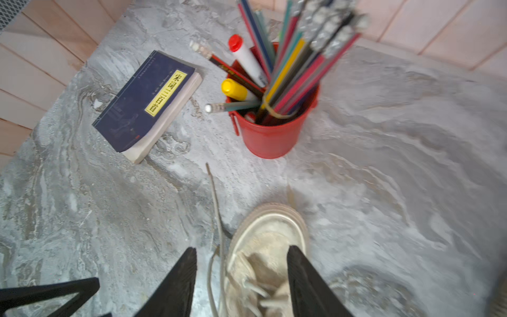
If the blue book located at (148, 101) rolls and bumps the red pencil cup located at (271, 137), does the red pencil cup located at (271, 137) get pushed right or left as the camera sees it?
Options: right | left
Answer:
right
If the blue book located at (148, 101) and the red pencil cup located at (271, 137) were accidentally swapped, on which side of the blue book located at (148, 101) would the red pencil cup located at (271, 137) then be, right or left?
Options: left | right
Answer:
left
